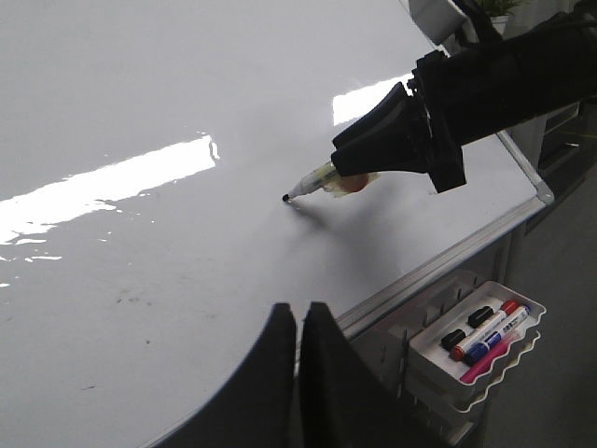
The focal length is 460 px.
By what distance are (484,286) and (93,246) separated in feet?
1.790

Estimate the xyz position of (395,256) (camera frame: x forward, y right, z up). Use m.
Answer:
(0.434, 0.090, -0.048)

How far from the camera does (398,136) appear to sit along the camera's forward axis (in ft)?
1.082

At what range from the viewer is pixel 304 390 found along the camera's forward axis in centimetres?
9.4

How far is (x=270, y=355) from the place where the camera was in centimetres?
8.6

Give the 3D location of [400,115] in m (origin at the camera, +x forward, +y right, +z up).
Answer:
(0.324, 0.071, 0.063)

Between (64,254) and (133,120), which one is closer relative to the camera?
(64,254)

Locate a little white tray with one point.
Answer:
(522, 322)

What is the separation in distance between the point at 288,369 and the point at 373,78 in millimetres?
496

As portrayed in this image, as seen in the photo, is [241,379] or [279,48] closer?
[241,379]

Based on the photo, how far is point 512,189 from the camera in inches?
22.24

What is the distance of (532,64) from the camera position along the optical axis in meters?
0.289

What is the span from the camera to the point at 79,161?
335 mm

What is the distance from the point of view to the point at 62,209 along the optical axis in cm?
31.6

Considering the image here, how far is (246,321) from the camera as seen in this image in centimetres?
34.0

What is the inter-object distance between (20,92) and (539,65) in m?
0.354

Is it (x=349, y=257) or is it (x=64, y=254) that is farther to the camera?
(x=349, y=257)

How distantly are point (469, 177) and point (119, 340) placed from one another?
41.3 centimetres
